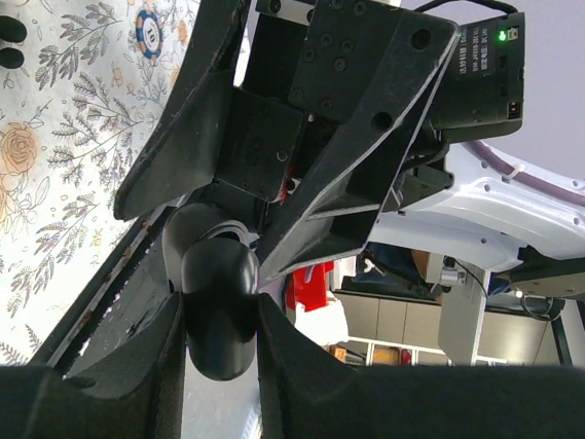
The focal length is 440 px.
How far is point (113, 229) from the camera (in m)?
0.361
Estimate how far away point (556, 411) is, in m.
0.032
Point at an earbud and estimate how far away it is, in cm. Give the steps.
Position in the image: (3, 28)
Endpoints: (0, 65), (6, 15)
Size in pixels = √((6 − 0)² + (65 − 15)²) = 50 px
Physical size ≈ 2.6 cm
Distance from the camera = focal length × physical size ÷ size in pixels = 440 × 2.6 ÷ 50 = 22.9 cm
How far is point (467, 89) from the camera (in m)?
0.233
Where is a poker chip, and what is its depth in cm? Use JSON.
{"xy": [148, 33], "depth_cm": 38.5}
